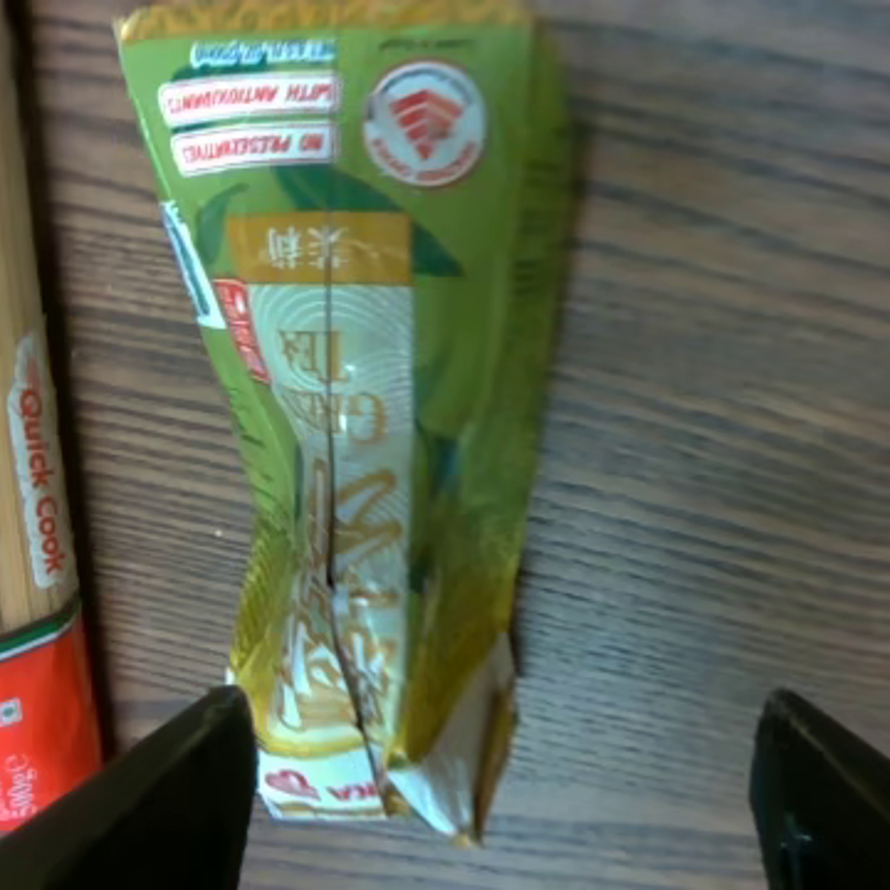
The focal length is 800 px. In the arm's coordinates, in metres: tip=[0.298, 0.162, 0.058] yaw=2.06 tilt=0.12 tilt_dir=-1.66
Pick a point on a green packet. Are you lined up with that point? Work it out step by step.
Green packet: pixel (354, 119)
Going straight down, the gripper lands at: (533, 514)
Offset right in the image ~ -0.020 m
Offset up in the image ~ 0.069 m
Image right, in the arm's axes = (cos(yaw), sin(yaw)) = (cos(2.06), sin(2.06)) = (-0.470, 0.883)
Image up, in the arm's axes = (-sin(yaw), cos(yaw)) = (-0.883, -0.470)
Move = offset right * image right + offset up * image up = -0.020 * (-0.470, 0.883) + 0.069 * (-0.883, -0.470) = (-0.052, -0.050) m
Goal = tip + move = (0.298, 0.162) + (-0.052, -0.050) = (0.246, 0.112) m
Length of the move = sqrt((-0.052)**2 + (-0.050)**2) = 0.072 m
Lined up (within 0.02 m)? 0.072 >= 0.02, so no
